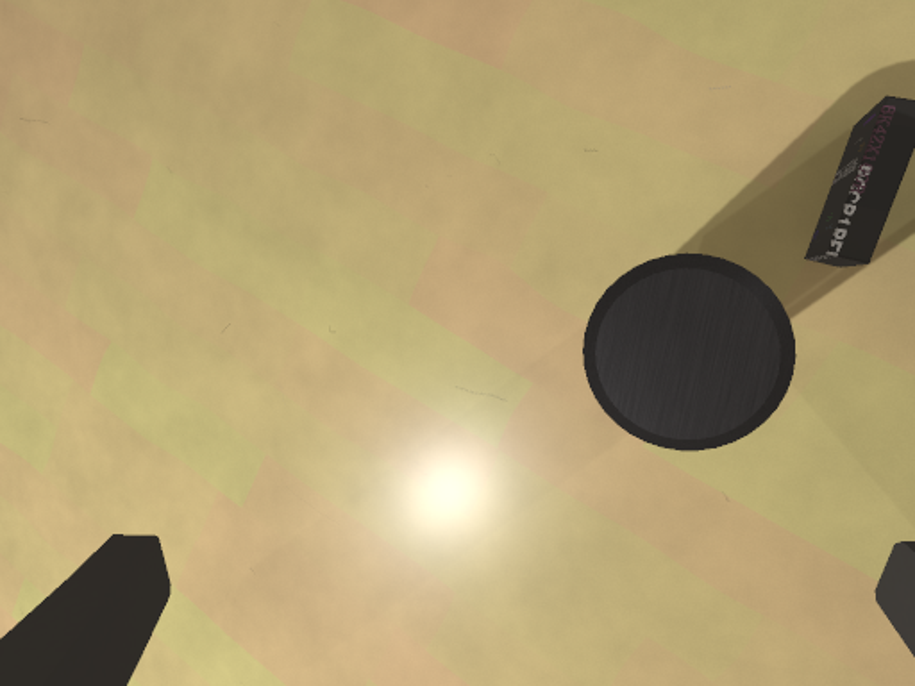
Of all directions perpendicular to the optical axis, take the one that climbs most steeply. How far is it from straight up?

About 69°

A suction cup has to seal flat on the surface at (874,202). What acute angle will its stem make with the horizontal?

About 90°

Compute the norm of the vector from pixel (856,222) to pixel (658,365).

About 11.9 cm

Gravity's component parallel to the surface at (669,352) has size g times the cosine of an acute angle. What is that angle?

About 90°

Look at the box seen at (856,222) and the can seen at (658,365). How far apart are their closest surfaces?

About 3.1 cm

